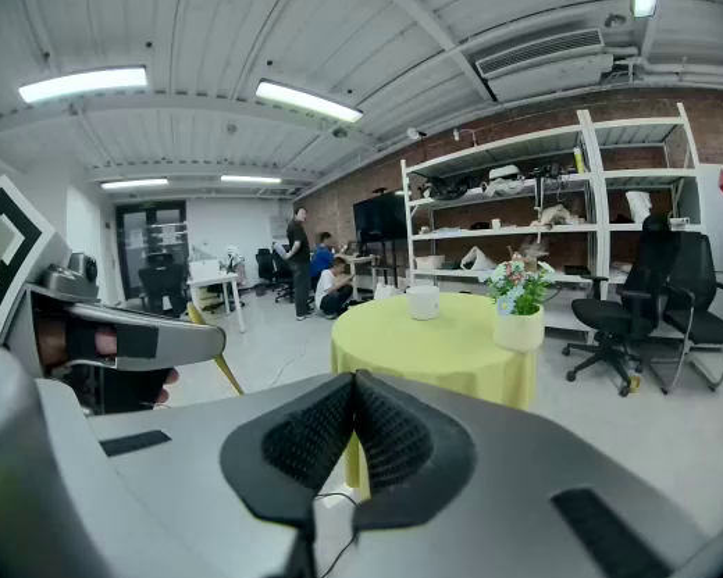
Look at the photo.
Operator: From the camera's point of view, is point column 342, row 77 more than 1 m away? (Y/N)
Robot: Y
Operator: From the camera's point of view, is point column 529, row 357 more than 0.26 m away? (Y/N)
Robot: Y
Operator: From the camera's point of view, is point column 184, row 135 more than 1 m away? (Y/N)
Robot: Y
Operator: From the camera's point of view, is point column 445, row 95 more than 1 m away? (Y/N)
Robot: Y
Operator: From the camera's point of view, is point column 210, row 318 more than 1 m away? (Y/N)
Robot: Y
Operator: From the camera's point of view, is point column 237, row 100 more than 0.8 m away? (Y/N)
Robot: Y
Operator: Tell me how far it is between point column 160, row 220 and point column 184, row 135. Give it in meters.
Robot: 3.50 m
